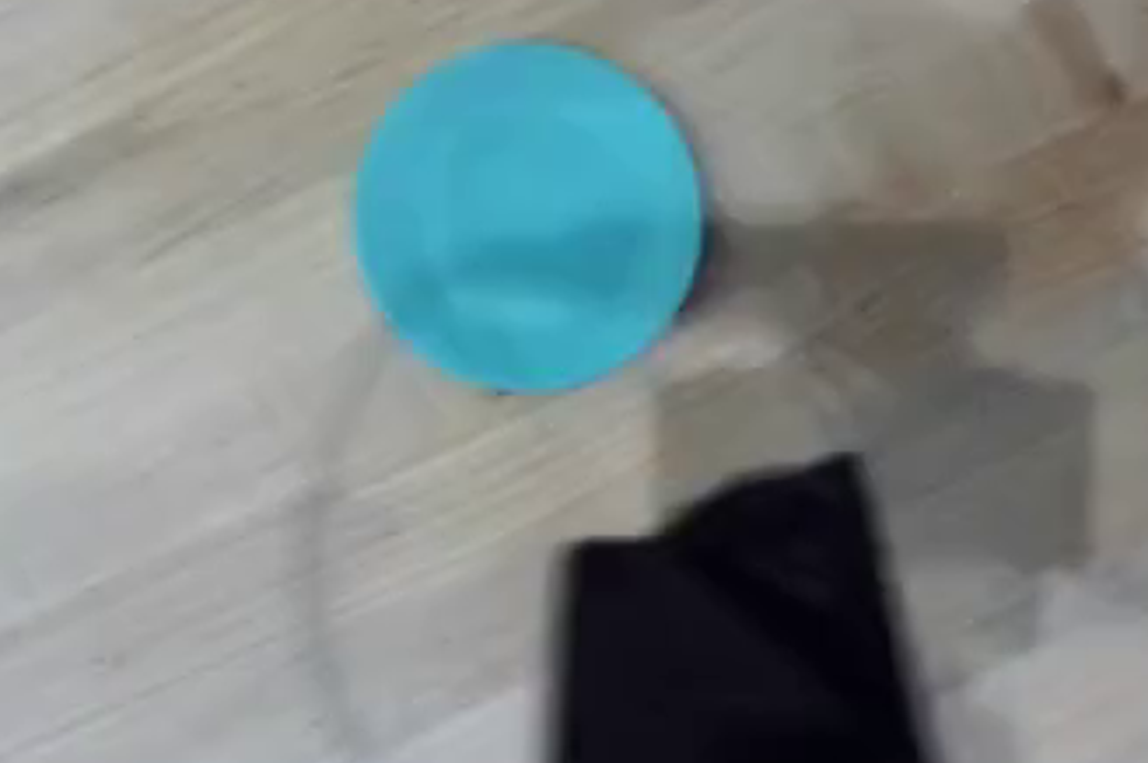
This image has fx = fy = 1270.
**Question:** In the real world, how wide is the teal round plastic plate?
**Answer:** 11.4 cm.

